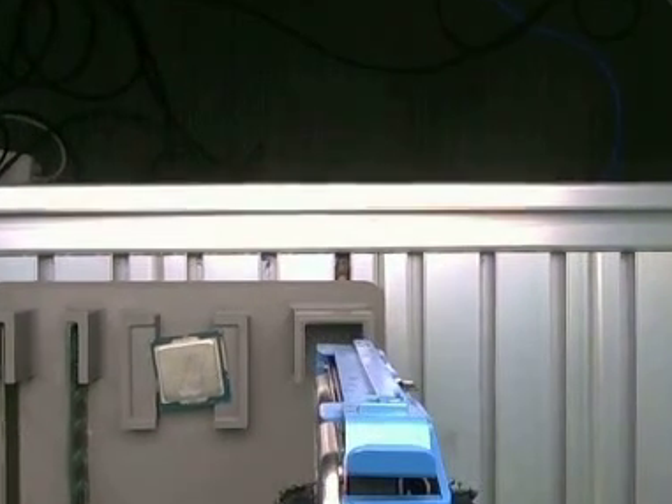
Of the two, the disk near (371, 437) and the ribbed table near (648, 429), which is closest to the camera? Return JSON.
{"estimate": "disk"}
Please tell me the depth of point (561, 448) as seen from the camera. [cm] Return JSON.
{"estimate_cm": 38.5}
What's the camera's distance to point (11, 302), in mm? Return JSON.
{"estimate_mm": 360}
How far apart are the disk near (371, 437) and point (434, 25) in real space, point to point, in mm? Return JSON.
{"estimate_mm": 1141}
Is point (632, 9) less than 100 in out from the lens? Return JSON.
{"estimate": true}
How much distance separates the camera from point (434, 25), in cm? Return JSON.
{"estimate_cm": 119.0}
